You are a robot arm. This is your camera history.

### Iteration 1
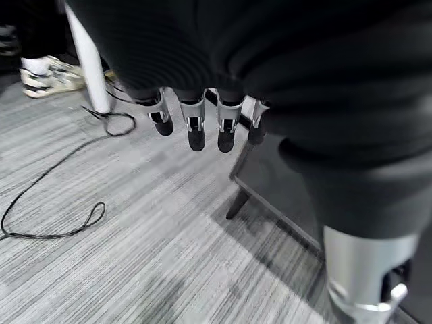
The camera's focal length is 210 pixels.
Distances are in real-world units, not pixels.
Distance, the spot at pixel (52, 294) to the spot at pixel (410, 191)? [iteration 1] About 64.8 centimeters.
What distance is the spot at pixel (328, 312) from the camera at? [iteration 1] The camera is 60.1 centimeters from the spot at pixel (328, 312).

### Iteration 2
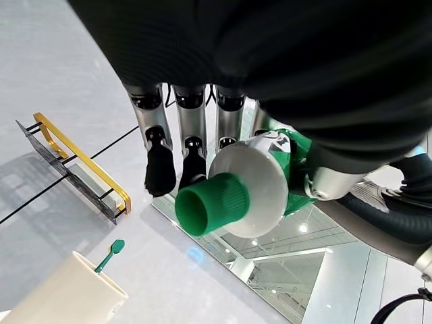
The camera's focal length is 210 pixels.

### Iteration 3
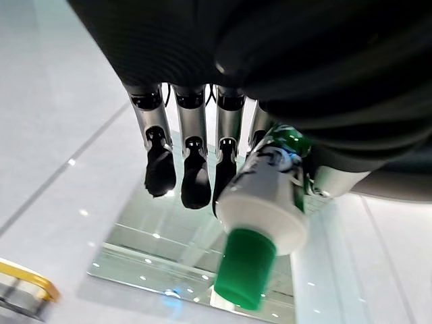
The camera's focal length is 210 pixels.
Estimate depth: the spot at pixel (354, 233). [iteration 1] Roughly 8.7 centimeters from the viewpoint.
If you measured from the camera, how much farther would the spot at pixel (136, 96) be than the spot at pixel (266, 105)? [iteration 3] Something like 3.7 centimeters.
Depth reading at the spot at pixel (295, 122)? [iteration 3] Maybe 6.8 centimeters.
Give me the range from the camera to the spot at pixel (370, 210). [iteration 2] Its depth is about 18.4 centimeters.
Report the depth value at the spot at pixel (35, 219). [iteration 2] Roughly 47.0 centimeters.
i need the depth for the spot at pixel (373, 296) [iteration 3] 70.1 centimeters.
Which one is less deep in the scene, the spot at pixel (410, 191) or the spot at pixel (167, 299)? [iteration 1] The spot at pixel (410, 191), it seems.
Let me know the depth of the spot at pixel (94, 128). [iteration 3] Roughly 69.1 centimeters.
